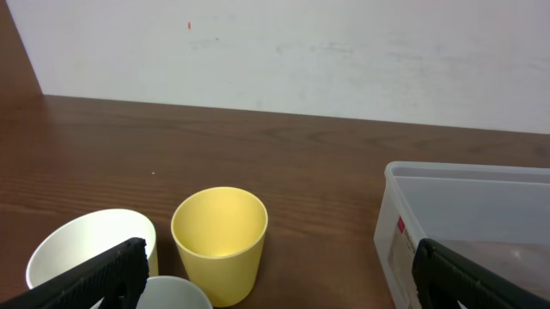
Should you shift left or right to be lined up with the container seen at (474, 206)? Easy: right.
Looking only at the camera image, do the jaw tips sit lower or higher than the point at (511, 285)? The jaw tips are higher in the camera image.
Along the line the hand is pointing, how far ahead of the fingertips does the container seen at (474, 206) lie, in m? Approximately 0.178 metres.
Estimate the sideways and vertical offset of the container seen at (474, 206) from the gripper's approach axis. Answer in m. Shift 0.217 metres right and 0.112 metres down.
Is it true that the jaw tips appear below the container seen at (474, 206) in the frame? Yes.
